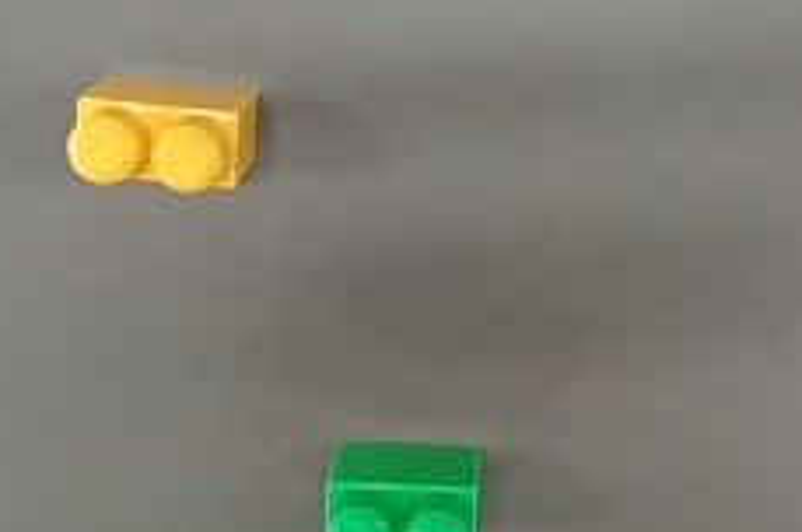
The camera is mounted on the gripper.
> If a banner gradually covered the image from the top down, which of the green brick seen at (397, 495) or the yellow block seen at (138, 127) would be hidden first?
[A] the yellow block [B] the green brick
[A] the yellow block
> If the yellow block seen at (138, 127) were knocked directly away from the green brick seen at (397, 495), would it slide toward the right or left edge of the picture?
[A] left [B] right
[A] left
